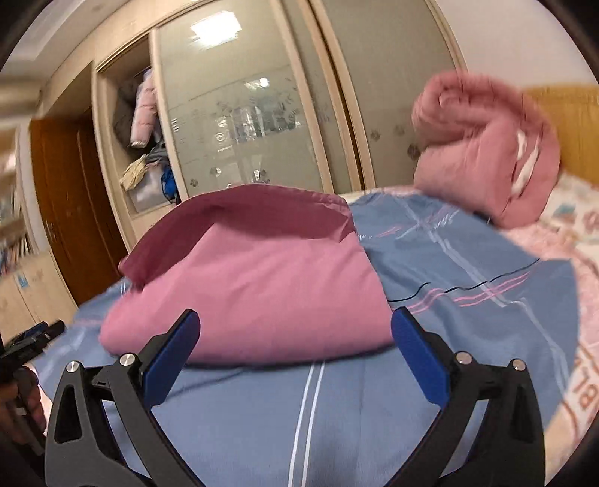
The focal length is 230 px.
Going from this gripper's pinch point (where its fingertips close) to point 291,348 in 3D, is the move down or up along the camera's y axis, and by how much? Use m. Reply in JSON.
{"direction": "down", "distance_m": 0.093}

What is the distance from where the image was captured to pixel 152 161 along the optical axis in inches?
46.36

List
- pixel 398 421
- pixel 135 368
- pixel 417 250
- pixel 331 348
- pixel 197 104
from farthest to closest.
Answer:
pixel 197 104 → pixel 417 250 → pixel 331 348 → pixel 398 421 → pixel 135 368

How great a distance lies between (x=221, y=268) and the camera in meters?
0.33

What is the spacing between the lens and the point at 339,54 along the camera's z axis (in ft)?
2.85

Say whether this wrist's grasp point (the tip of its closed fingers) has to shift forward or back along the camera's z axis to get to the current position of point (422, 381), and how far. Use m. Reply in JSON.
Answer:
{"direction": "back", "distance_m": 0.058}

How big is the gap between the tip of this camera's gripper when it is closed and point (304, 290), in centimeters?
18.1

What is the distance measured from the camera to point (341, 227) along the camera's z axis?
16.58 inches

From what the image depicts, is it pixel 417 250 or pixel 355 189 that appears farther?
pixel 355 189

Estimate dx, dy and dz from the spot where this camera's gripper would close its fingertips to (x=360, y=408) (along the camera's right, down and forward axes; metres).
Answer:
(0.067, 0.136, 0.063)

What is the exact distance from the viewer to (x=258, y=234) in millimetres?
394

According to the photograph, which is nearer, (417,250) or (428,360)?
(428,360)

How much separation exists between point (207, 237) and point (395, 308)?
32.1 centimetres

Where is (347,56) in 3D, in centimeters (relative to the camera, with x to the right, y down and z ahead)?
(26.7, -96.8, 87.2)

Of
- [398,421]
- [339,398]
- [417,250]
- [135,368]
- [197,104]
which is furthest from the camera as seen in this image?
[197,104]

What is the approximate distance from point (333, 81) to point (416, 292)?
1.11 meters

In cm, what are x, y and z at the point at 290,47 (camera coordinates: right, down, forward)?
(-2.8, -102.0, 86.4)

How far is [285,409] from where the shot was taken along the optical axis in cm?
21.1

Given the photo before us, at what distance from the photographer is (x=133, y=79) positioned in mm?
1052

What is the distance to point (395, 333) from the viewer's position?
0.11 meters

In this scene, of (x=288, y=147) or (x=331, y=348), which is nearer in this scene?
(x=331, y=348)

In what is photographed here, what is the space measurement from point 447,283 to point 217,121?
1.20 meters

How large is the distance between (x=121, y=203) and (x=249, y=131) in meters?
1.03

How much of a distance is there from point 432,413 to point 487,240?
0.41 meters

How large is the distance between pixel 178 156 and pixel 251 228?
1.03 meters

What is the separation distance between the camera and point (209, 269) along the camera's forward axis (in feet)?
1.06

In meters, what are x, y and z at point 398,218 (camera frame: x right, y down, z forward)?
(0.323, -0.084, 0.675)
